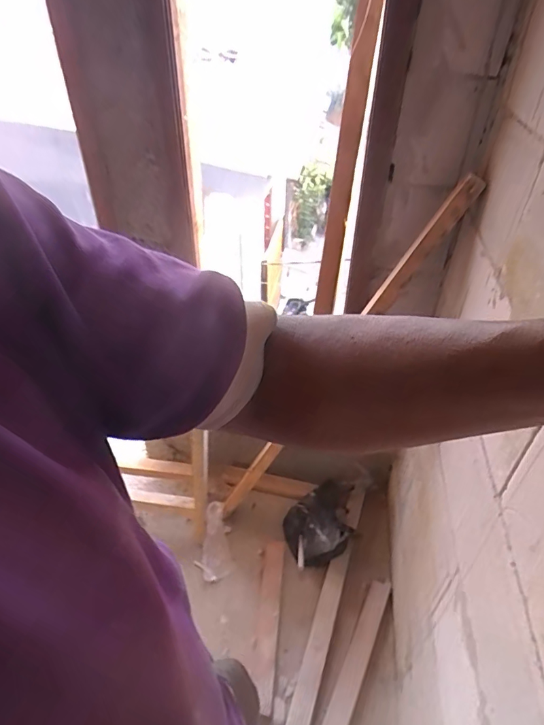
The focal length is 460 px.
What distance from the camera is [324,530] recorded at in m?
1.375

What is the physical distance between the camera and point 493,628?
0.631 metres

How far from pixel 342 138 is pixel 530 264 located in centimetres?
71.4

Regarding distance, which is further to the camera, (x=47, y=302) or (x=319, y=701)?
(x=319, y=701)

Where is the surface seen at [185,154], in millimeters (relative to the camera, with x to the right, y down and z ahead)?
(-188, -454, 1012)

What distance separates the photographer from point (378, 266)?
1.105 metres

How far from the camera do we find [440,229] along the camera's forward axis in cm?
90.6

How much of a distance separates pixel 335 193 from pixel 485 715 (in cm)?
120.4

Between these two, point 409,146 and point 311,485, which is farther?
point 311,485

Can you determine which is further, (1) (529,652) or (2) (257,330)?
(1) (529,652)

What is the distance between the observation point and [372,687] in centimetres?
117.6

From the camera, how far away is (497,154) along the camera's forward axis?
79.6cm

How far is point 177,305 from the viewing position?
266mm

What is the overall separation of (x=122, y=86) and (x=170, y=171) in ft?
0.598

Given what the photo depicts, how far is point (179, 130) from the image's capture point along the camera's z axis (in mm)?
972

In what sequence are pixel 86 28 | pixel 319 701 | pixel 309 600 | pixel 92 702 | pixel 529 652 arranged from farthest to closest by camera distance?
1. pixel 309 600
2. pixel 319 701
3. pixel 86 28
4. pixel 529 652
5. pixel 92 702

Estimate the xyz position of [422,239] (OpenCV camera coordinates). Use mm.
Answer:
(306, -249, 942)

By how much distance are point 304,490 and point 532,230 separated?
3.706ft

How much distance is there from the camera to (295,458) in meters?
1.591

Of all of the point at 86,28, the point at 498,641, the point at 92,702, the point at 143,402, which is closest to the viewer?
the point at 92,702

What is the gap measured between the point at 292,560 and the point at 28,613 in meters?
1.370

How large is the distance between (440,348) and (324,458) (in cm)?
132.9

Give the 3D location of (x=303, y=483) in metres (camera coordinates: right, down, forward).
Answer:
(0.108, 0.413, 1.580)
